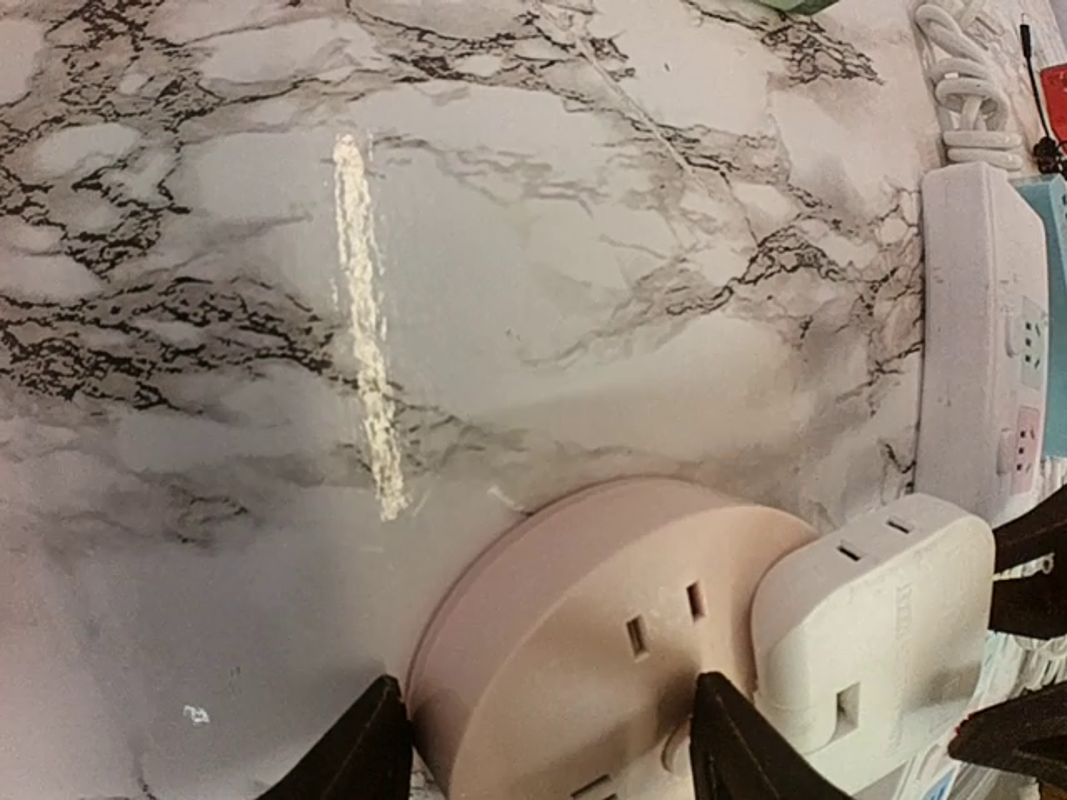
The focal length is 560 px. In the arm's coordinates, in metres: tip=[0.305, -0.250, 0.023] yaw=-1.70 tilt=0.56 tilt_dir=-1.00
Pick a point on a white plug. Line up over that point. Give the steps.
White plug: at (872, 615)
Spot straight below the gripper: (549, 703)
Error right in the image ≈ 0.049 m
Error up in the image ≈ 0.015 m
Image right, in the arm's axes = (cos(yaw), sin(yaw)) = (cos(-1.70), sin(-1.70)) = (-0.129, -0.992)
Image up, in the arm's axes = (-sin(yaw), cos(yaw)) = (0.992, -0.129)
Move = error right × image right + error up × image up = 0.049 × (-0.129, -0.992) + 0.015 × (0.992, -0.129) = (0.009, -0.051) m
Target = tip + move = (0.305, -0.250) + (0.009, -0.051) = (0.314, -0.301) m
Distance to move = √(0.009² + (-0.051)²) = 0.052 m
Lined up already (within 0.02 m)? 0.052 ≥ 0.02, so no
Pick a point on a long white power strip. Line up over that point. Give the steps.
Long white power strip: at (987, 274)
Spot straight below the gripper: (549, 703)
Error right in the image ≈ 0.159 m
Error up in the image ≈ 0.091 m
Image right, in the arm's axes = (cos(yaw), sin(yaw)) = (cos(-1.70), sin(-1.70)) = (-0.129, -0.992)
Image up, in the arm's axes = (-sin(yaw), cos(yaw)) = (0.992, -0.129)
Move = error right × image right + error up × image up = 0.159 × (-0.129, -0.992) + 0.091 × (0.992, -0.129) = (0.070, -0.169) m
Target = tip + move = (0.305, -0.250) + (0.070, -0.169) = (0.375, -0.419) m
Distance to move = √(0.070² + (-0.169)²) = 0.183 m
Lined up already (within 0.02 m)? 0.183 ≥ 0.02, so no
